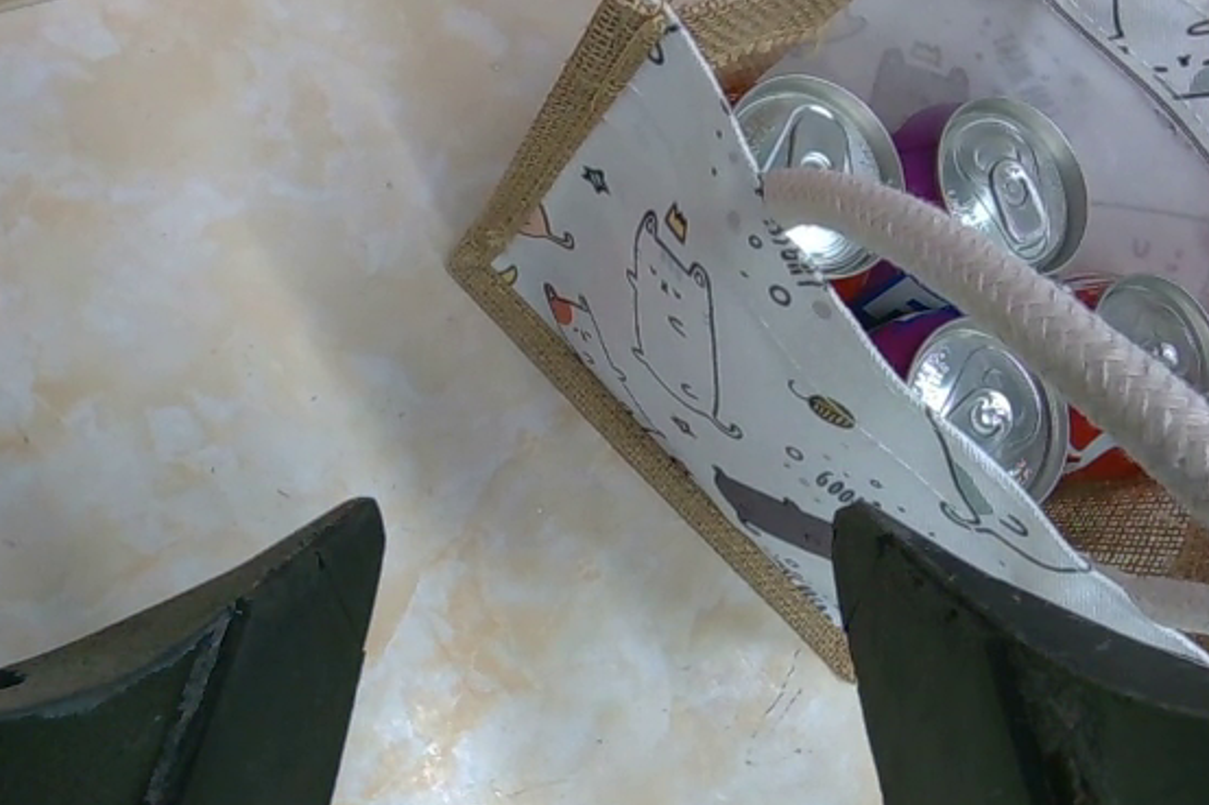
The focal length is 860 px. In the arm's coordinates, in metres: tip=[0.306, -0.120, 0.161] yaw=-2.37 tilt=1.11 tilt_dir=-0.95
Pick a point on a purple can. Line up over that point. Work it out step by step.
Purple can: at (991, 162)
Going straight down, the gripper lands at: (481, 561)
Error right in the image ≈ 0.121 m
Error up in the image ≈ 0.107 m
Image right, in the arm's axes = (cos(yaw), sin(yaw)) = (cos(-2.37), sin(-2.37)) = (-0.717, -0.697)
Image up, in the arm's axes = (-sin(yaw), cos(yaw)) = (0.697, -0.717)
Move = error right × image right + error up × image up = 0.121 × (-0.717, -0.697) + 0.107 × (0.697, -0.717) = (-0.012, -0.161) m
New position = tip + move = (0.306, -0.120) + (-0.012, -0.161) = (0.294, -0.281) m
Distance to move = √((-0.012)² + (-0.161)²) = 0.161 m
Already lined up (within 0.02 m)? 0.161 ≥ 0.02, so no
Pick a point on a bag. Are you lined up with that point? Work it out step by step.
Bag: at (627, 256)
Going straight down, the gripper lands at: (481, 561)
Error right in the image ≈ 0.019 m
Error up in the image ≈ 0.071 m
Image right, in the arm's axes = (cos(yaw), sin(yaw)) = (cos(-2.37), sin(-2.37)) = (-0.717, -0.697)
Image up, in the arm's axes = (-sin(yaw), cos(yaw)) = (0.697, -0.717)
Move = error right × image right + error up × image up = 0.019 × (-0.717, -0.697) + 0.071 × (0.697, -0.717) = (0.036, -0.064) m
New position = tip + move = (0.306, -0.120) + (0.036, -0.064) = (0.342, -0.184) m
Distance to move = √(0.036² + (-0.064)²) = 0.073 m
Lined up (within 0.02 m)? 0.073 ≥ 0.02, so no
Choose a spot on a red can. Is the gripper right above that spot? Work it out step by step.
Red can: at (1151, 310)
Going straight down, the gripper lands at: (481, 561)
Error right in the image ≈ 0.178 m
Error up in the image ≈ 0.071 m
Image right, in the arm's axes = (cos(yaw), sin(yaw)) = (cos(-2.37), sin(-2.37)) = (-0.717, -0.697)
Image up, in the arm's axes = (-sin(yaw), cos(yaw)) = (0.697, -0.717)
Move = error right × image right + error up × image up = 0.178 × (-0.717, -0.697) + 0.071 × (0.697, -0.717) = (-0.078, -0.175) m
New position = tip + move = (0.306, -0.120) + (-0.078, -0.175) = (0.228, -0.295) m
Distance to move = √((-0.078)² + (-0.175)²) = 0.192 m
Lined up (within 0.02 m)? 0.192 ≥ 0.02, so no
